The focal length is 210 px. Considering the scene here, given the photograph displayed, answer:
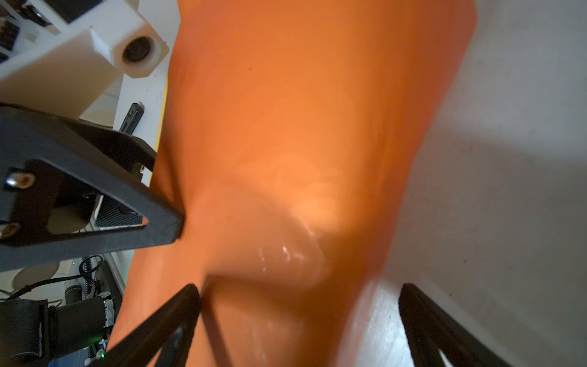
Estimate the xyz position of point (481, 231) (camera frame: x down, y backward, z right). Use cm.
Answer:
(2.4, -9.9, 8.7)

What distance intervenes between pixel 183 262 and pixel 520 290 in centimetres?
16.0

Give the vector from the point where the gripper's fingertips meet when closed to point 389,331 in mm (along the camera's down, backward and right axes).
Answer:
(32, -23, 52)

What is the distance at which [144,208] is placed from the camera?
0.320ft

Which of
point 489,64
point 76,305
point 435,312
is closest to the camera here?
point 435,312

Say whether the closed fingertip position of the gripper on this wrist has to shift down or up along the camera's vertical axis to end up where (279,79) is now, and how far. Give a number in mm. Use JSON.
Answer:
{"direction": "up", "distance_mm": 81}

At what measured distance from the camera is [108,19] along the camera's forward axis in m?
0.094

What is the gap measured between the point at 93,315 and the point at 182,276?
356mm

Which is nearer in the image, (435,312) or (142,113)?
(435,312)

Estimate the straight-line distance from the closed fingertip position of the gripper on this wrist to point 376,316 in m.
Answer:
0.060

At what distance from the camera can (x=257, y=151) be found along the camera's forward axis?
0.071 meters

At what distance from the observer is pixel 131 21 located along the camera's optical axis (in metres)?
0.094

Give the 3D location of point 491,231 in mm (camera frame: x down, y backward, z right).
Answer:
(23, -97, 91)

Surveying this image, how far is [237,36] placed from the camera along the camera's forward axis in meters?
0.079

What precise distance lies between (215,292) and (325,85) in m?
0.100

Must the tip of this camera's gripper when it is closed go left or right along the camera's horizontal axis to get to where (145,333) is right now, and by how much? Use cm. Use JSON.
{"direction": "left", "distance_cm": 5.1}

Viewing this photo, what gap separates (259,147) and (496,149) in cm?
11.2

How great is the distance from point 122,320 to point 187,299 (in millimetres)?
88

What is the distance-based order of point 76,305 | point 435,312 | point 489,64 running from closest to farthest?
point 435,312 < point 489,64 < point 76,305

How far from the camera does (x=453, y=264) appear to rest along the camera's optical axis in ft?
0.341

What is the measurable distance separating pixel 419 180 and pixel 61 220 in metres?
0.194

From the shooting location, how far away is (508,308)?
9.2cm

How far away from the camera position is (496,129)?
9.9 centimetres

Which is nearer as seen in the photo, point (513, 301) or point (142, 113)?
point (513, 301)

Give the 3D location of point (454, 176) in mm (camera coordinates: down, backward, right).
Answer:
(-1, -106, 80)

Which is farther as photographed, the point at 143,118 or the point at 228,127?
the point at 143,118

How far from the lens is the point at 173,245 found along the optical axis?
111 millimetres
